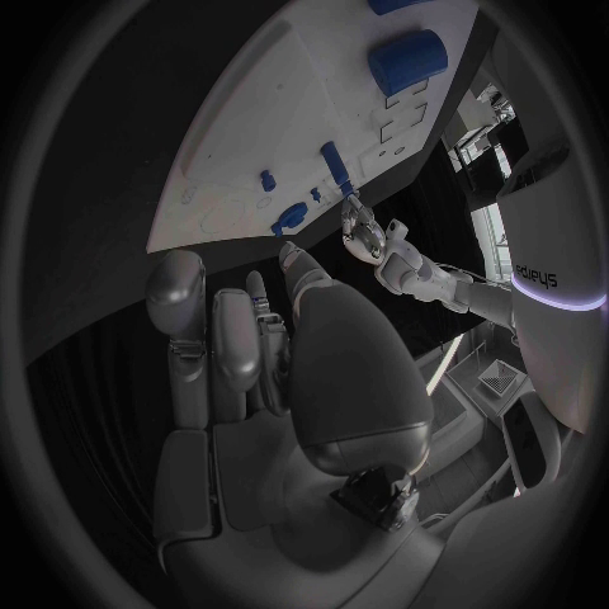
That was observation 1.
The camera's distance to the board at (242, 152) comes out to 10.8 cm.
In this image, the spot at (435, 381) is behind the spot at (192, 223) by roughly 110.2 cm.
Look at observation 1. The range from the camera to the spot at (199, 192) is 13.4 cm.
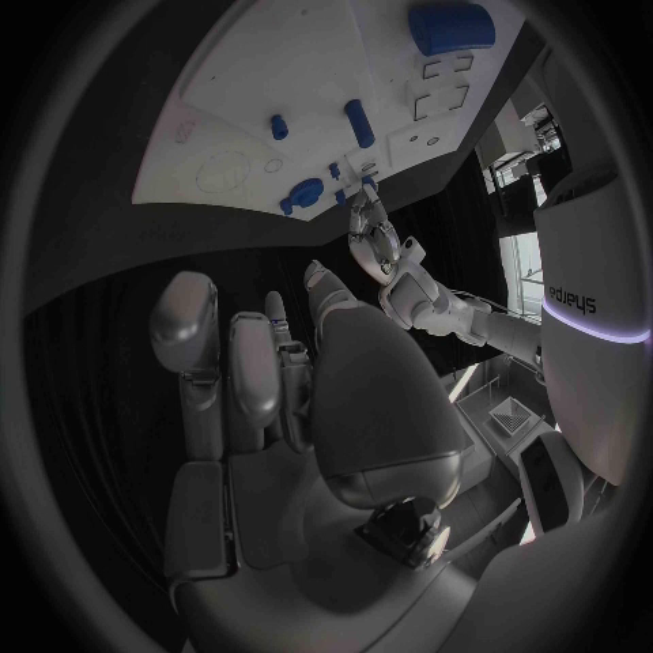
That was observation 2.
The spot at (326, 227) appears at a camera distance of 58.5 cm.
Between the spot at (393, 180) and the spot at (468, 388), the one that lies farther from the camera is the spot at (468, 388).
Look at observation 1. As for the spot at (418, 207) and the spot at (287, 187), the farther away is the spot at (418, 207).
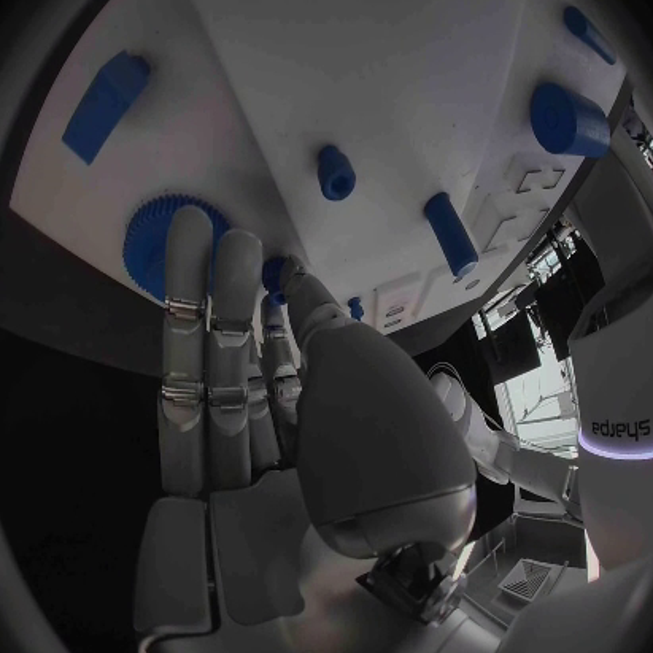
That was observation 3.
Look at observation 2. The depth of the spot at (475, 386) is 212.2 cm.
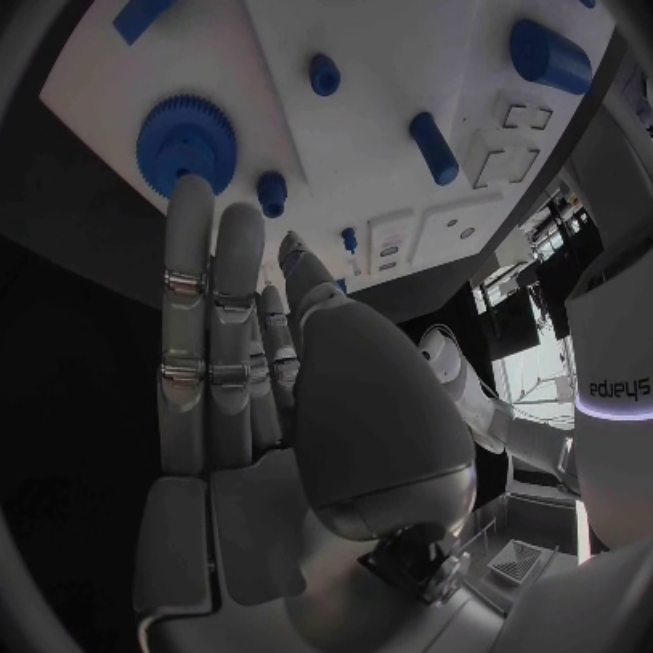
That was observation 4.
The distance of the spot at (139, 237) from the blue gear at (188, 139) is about 11.5 cm.
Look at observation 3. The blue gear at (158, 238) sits 7.6 cm from the camera.
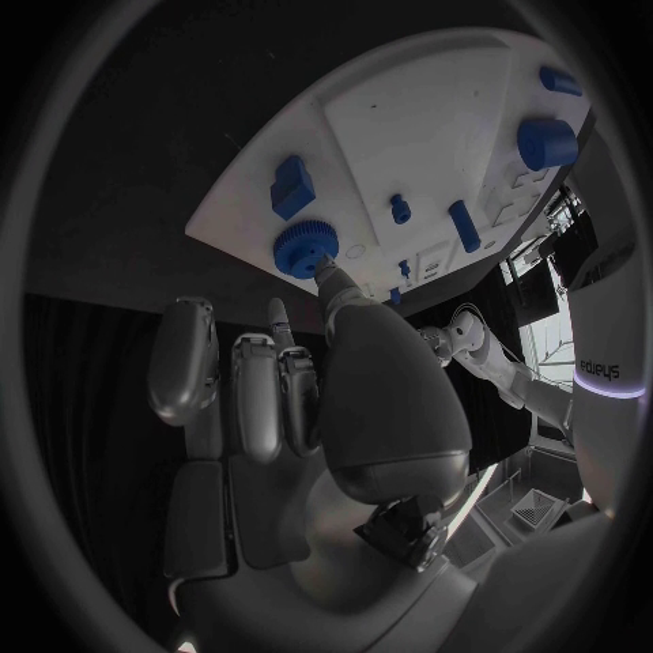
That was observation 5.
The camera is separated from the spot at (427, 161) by 8.6 cm.
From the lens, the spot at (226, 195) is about 9.5 cm away.
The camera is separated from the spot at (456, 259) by 25.7 cm.
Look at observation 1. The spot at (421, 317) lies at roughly 118.8 cm from the camera.
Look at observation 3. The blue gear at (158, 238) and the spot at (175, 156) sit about 3.1 cm from each other.
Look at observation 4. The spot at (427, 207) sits 20.4 cm from the camera.
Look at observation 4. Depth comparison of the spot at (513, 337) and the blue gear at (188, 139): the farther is the spot at (513, 337).
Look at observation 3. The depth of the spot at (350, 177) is 6.8 cm.
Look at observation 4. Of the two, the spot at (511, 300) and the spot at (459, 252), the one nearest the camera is the spot at (459, 252).
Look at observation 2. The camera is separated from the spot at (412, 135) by 19.0 cm.
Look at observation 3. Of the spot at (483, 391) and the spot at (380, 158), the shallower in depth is the spot at (380, 158).
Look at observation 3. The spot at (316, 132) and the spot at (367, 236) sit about 6.3 cm from each other.
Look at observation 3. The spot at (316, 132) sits 6.5 cm from the camera.
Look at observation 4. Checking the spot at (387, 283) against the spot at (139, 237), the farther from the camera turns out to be the spot at (387, 283).
